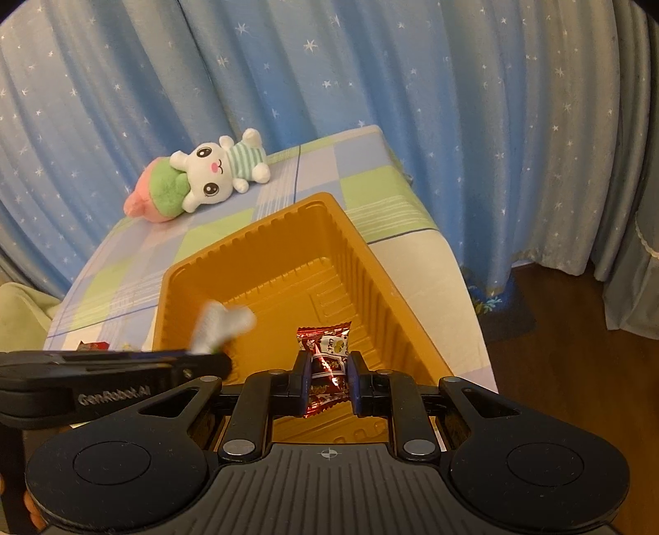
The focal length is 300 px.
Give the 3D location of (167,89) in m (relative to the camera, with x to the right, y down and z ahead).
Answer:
(-0.363, -0.444, 0.528)

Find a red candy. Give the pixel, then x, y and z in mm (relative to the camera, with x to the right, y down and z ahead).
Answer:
(328, 354), at (0, 33, 143)

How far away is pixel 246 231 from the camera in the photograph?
1.082 feet

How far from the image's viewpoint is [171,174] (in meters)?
0.52

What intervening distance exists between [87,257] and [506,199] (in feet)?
4.76

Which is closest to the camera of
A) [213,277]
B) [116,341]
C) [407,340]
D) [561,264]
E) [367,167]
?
[407,340]

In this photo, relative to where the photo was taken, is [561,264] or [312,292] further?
[561,264]

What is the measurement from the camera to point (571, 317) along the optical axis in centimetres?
87.4

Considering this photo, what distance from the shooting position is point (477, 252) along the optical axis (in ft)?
3.13

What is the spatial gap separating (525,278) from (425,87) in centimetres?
83.3

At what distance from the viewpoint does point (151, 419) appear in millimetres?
60

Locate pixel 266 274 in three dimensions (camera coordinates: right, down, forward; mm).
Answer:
(-70, -12, 352)

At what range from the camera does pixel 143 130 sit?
66.0 cm

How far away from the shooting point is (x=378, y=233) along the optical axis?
0.35 m

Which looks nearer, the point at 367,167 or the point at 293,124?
the point at 367,167

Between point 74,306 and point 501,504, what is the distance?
77.0cm

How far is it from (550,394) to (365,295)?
0.91 metres

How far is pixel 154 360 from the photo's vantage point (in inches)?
7.13
